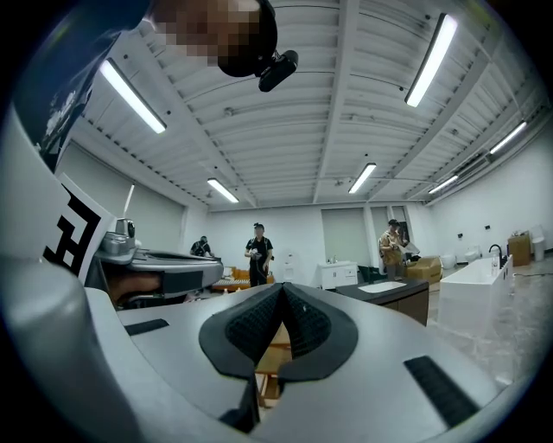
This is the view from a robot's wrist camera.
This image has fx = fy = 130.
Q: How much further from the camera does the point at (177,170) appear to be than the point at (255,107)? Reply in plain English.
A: About 1.02 m further away.
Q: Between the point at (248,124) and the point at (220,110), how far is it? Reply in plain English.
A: I get 0.42 m.
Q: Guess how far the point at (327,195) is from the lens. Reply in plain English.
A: Its depth is about 3.92 m.
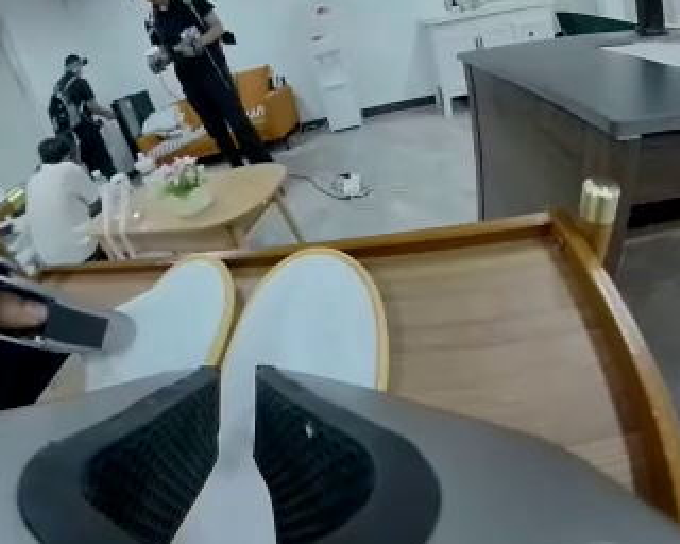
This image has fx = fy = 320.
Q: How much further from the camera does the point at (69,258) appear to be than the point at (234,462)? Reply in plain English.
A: About 1.23 m further away.
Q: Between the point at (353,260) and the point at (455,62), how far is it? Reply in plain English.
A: I get 2.72 m.
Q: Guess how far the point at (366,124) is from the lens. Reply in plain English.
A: Its depth is about 2.82 m.
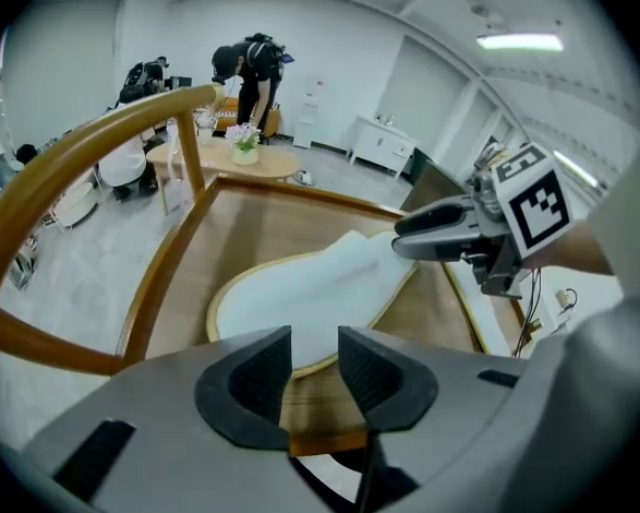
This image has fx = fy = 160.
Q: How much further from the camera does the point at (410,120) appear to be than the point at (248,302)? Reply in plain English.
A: About 2.20 m further away.
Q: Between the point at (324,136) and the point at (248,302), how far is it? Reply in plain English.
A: I get 3.29 m.
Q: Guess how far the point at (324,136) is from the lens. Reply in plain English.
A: Its depth is about 2.57 m.
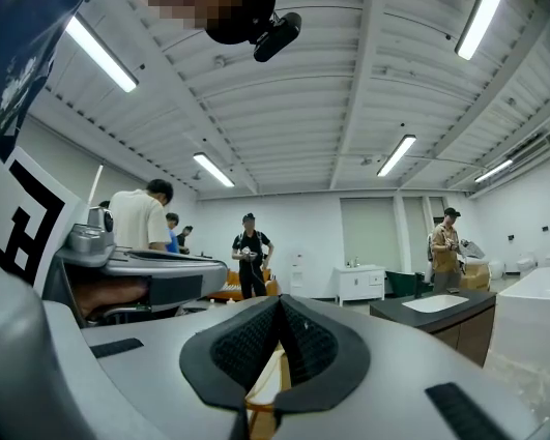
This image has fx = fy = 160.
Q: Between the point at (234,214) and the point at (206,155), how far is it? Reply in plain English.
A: I get 2.12 m.
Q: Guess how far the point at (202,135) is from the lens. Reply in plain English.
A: Its depth is about 2.17 m.
